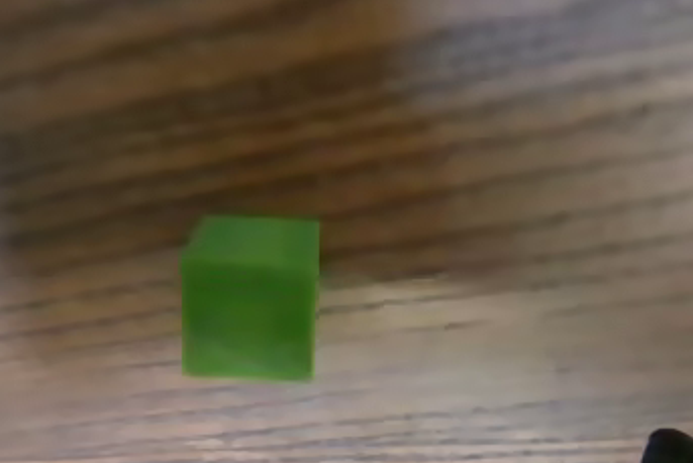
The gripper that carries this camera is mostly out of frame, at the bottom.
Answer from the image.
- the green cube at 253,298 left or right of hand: left
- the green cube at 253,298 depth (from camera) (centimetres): 12.5
